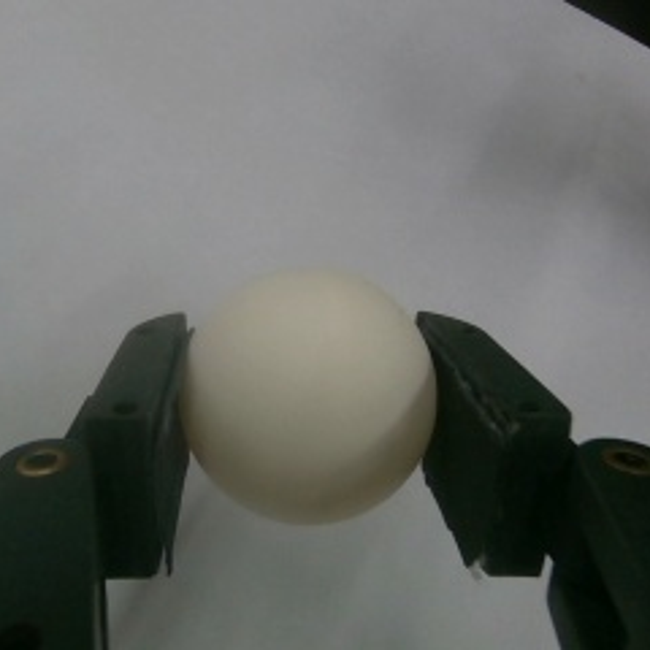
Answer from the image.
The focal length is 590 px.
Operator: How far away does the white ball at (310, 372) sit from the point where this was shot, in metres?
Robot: 0.071
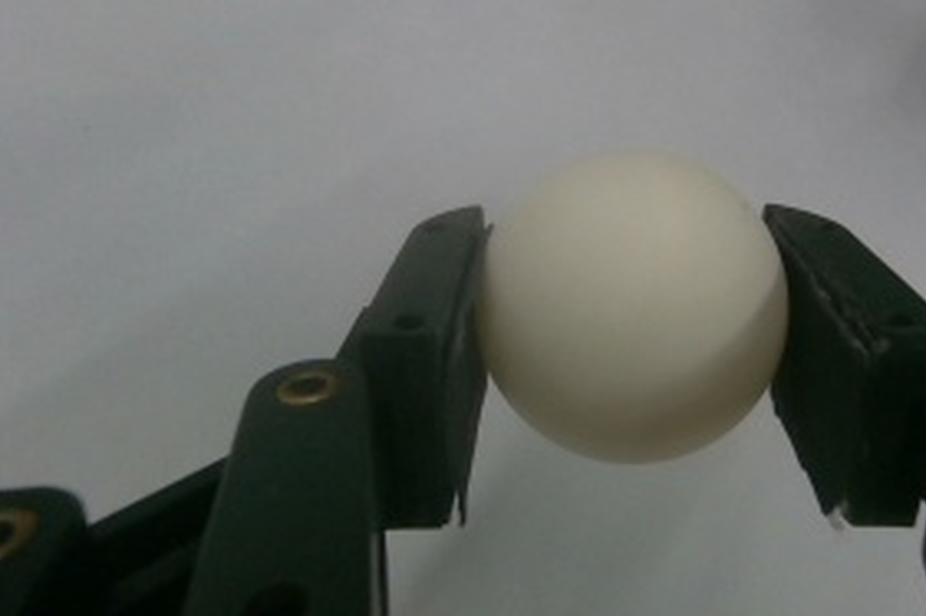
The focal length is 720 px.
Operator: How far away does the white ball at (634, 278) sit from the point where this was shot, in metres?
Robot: 0.070
